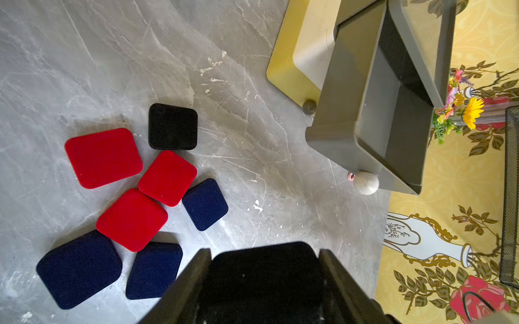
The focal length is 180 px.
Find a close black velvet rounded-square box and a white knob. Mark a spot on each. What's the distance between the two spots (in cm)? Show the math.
Close black velvet rounded-square box: pixel (173, 122), depth ≈ 23.8 cm
White knob: pixel (366, 180), depth ≈ 22.2 cm
Difference across the image ≈ 25.4 cm
Depth difference = 23.8 − 22.2 = 1.6 cm
Distance = √(difference across the image² + depth difference²) = √(25.4² + 1.6²) = 25.5 cm
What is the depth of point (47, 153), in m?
0.191
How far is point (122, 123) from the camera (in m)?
0.226
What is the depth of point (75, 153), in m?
0.188
